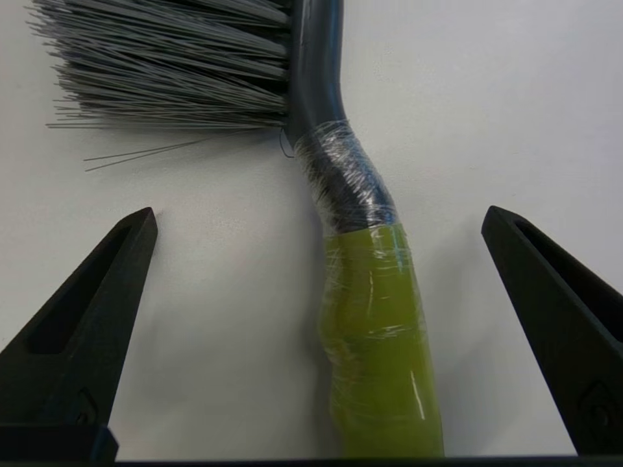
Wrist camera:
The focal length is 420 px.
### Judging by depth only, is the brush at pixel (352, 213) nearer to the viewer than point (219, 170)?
yes

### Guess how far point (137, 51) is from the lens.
Around 11 cm.

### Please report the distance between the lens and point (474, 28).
I'd say 16 cm.

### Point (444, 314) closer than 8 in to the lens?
yes

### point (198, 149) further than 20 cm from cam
no

